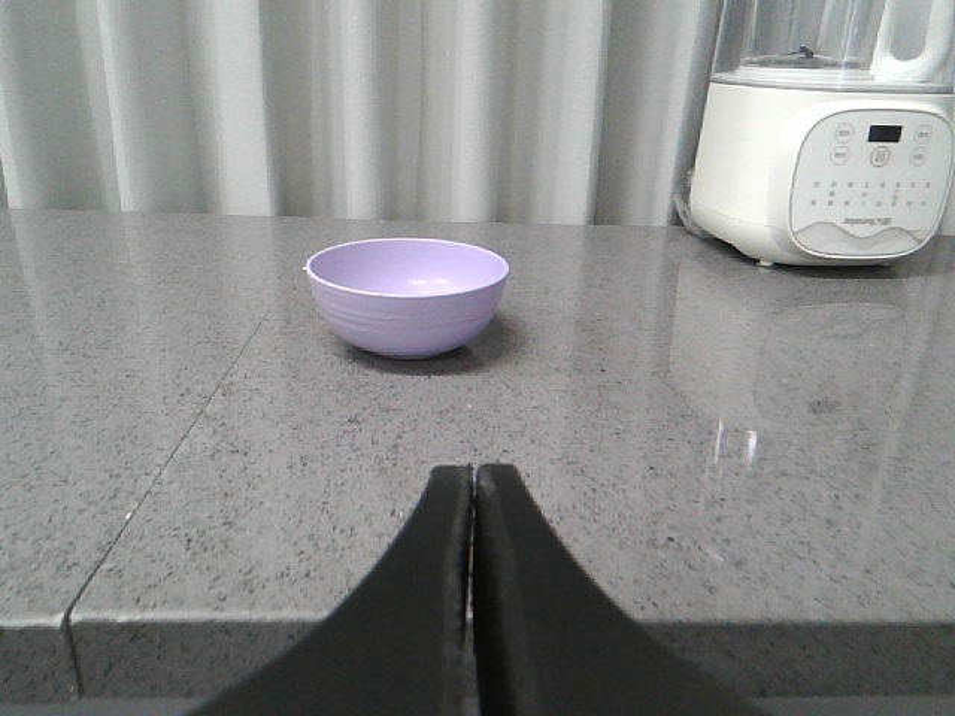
Q: How much more must the gripper move forward for its fingers to be level with the bowl at column 406, row 297, in metres?
A: Approximately 0.308 m.
Q: how much left or right till im lined up with the bowl at column 406, row 297
I need it in metres.
A: Left 0.038 m.
